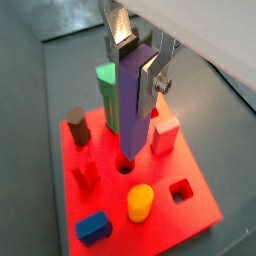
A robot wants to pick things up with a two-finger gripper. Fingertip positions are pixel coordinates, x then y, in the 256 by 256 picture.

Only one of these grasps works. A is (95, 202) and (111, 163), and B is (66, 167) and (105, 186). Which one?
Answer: B

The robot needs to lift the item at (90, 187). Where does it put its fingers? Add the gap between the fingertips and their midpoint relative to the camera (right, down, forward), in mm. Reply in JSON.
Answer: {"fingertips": [[75, 187], [96, 158]], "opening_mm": 48, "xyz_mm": [-63, 52, 253]}

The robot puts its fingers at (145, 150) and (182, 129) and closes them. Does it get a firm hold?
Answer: Yes

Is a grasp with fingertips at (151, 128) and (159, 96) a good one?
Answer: No

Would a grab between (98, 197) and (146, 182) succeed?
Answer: No

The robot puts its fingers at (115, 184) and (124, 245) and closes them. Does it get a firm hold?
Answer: No

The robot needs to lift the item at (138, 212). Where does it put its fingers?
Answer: [[132, 187], [146, 226]]

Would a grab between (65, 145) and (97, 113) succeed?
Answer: No

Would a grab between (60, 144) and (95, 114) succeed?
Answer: No

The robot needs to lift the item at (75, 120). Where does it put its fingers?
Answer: [[65, 136], [92, 122]]

